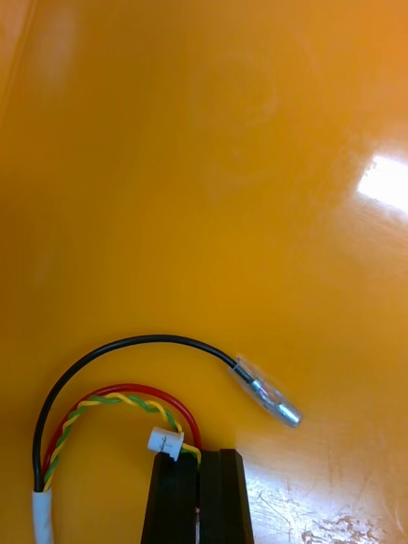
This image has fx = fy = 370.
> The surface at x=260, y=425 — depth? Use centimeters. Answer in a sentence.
The surface at x=260, y=425 sits 9.9 centimetres from the camera.
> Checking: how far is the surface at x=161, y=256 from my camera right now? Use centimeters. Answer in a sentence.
The camera is separated from the surface at x=161, y=256 by 9.0 centimetres.
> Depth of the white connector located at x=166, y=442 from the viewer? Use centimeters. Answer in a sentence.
The distance from the camera to the white connector located at x=166, y=442 is 9.4 centimetres.
